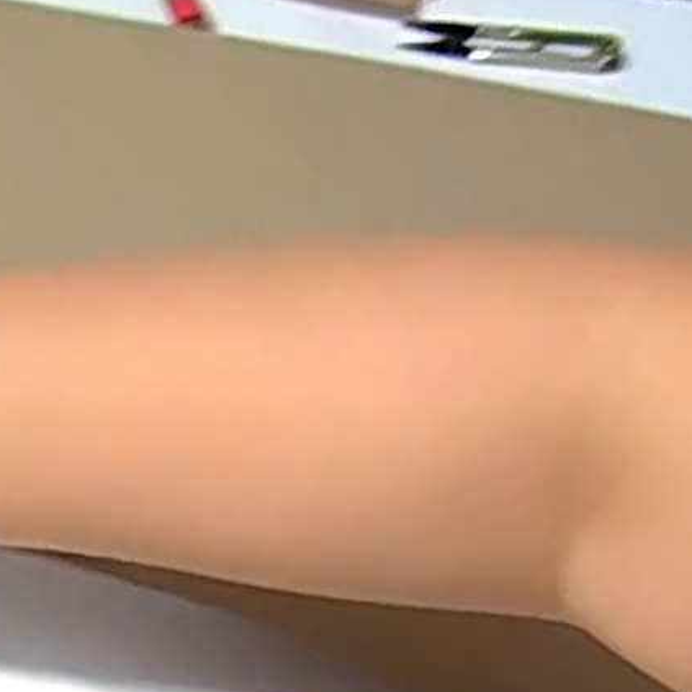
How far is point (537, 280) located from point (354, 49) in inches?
13.24

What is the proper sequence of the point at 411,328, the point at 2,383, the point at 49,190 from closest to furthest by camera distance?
1. the point at 411,328
2. the point at 2,383
3. the point at 49,190

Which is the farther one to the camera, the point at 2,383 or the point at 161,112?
the point at 161,112

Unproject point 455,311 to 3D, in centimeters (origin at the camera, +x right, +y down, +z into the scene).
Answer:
(2.4, -0.8, 25.9)

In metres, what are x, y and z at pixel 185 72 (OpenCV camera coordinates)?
(-0.070, -0.120, 0.543)

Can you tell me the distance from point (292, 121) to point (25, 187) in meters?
0.119

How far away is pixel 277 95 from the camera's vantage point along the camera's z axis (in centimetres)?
54.4

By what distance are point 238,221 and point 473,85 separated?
0.402 ft

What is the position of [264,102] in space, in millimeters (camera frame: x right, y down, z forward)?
(-35, -108, 543)

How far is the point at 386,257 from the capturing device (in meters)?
0.272

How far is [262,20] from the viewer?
573mm

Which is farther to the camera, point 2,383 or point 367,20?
point 367,20

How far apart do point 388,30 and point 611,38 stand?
104 mm

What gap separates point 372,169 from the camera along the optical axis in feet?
1.796

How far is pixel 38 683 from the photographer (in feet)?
1.342

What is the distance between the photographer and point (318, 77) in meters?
0.546

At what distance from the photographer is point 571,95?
0.528 metres

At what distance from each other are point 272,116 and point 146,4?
3.42 inches

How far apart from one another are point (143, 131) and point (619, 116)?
0.687ft

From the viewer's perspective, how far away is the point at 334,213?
0.547 meters

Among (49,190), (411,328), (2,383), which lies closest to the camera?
(411,328)

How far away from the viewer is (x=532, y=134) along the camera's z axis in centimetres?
53.3
